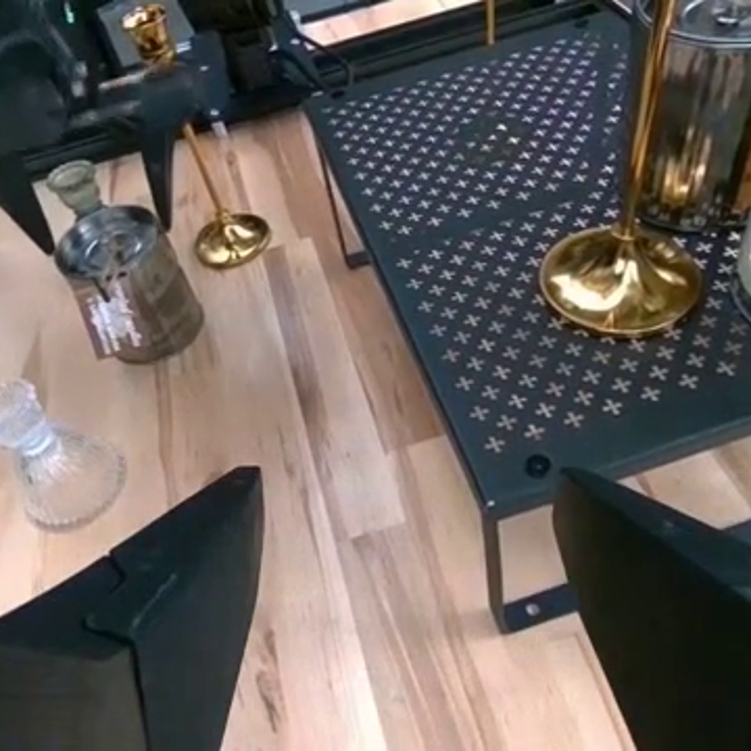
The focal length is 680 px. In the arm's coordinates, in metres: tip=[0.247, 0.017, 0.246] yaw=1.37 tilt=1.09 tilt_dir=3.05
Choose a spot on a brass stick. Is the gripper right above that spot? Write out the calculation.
Brass stick: at (626, 274)
Spot straight below the gripper: below the picture
Error right in the picture ≈ 0.081 m
Error up in the picture ≈ 0.160 m
Picture right, in the arm's axes = (cos(yaw), sin(yaw)) = (cos(1.37), sin(1.37)) = (0.199, 0.980)
Picture up, in the arm's axes = (-sin(yaw), cos(yaw)) = (-0.980, 0.199)
Move = error right × picture right + error up × picture up = 0.081 × (0.199, 0.980) + 0.160 × (-0.980, 0.199) = (-0.141, 0.111) m
Goal = tip + move = (0.247, 0.017) + (-0.141, 0.111) = (0.106, 0.128) m
Distance to move = √((-0.141)² + 0.111²) = 0.179 m
Lined up (within 0.02 m)? 0.179 ≥ 0.02, so no
